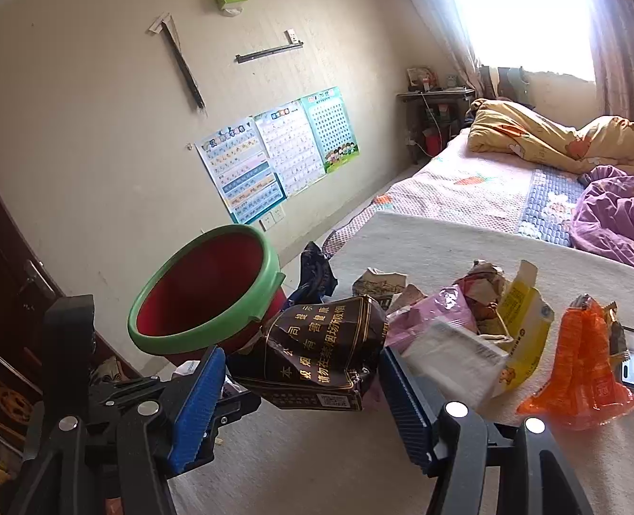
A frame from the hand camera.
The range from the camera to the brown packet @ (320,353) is 11 cm.
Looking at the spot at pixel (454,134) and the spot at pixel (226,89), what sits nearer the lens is the spot at pixel (226,89).
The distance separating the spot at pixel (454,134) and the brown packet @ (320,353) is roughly 289 cm.
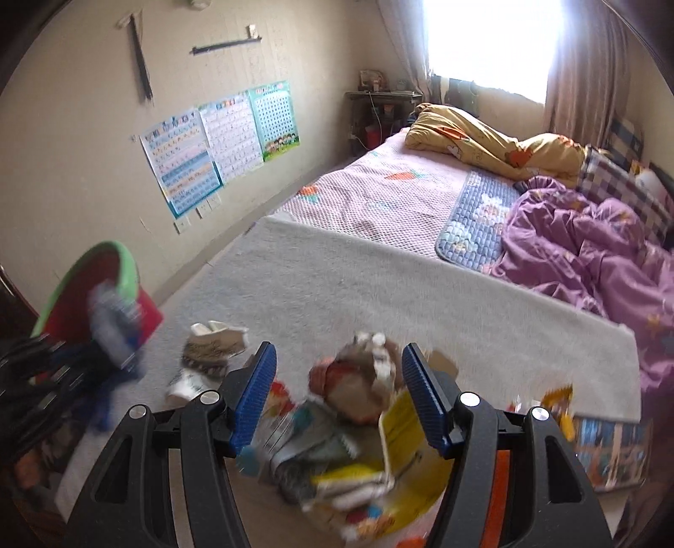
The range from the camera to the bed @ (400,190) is 99 cm.
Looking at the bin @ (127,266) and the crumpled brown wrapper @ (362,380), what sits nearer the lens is the crumpled brown wrapper.
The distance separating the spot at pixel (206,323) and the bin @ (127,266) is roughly 13 cm.
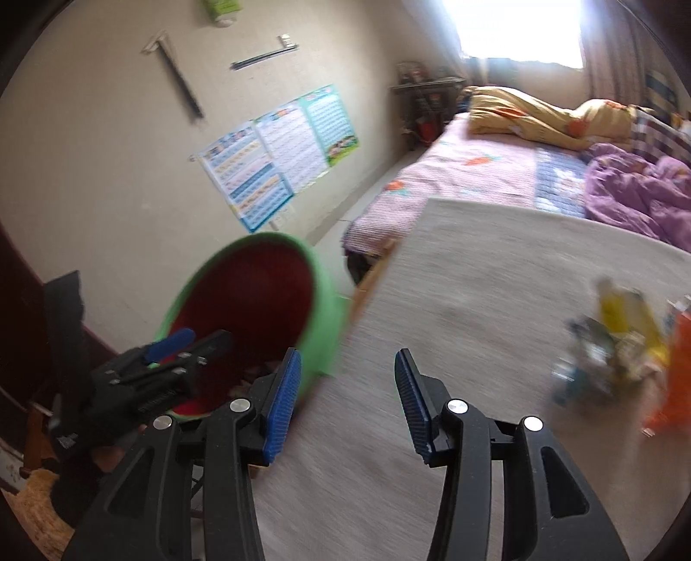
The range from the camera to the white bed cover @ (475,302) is 22 cm.
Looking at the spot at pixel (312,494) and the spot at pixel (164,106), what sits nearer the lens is the spot at pixel (312,494).
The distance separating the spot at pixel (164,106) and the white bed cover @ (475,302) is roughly 144 cm.
